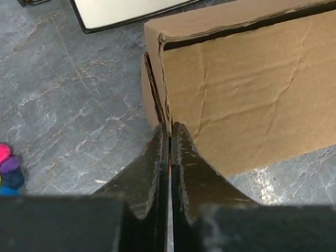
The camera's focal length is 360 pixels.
- For the next grasp on the box @ x=317, y=79, shift left or shift right?
= right
- Robot self-check: advance 0.3 in in gripper direction; still short of the box @ x=317, y=79? (yes/no)
= yes
